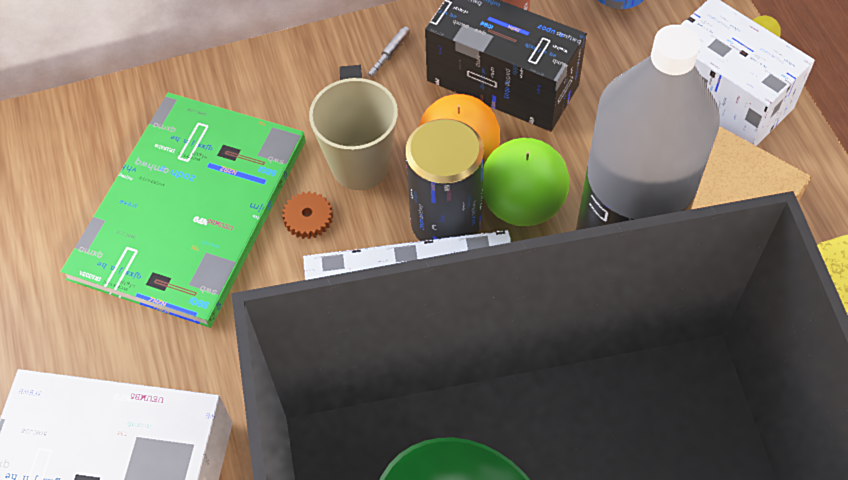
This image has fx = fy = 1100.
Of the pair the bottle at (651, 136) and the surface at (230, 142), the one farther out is the surface at (230, 142).
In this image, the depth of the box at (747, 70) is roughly one hundred two centimetres.
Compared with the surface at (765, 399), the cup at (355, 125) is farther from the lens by seventeen centimetres.
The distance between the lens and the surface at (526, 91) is one hundred five centimetres.
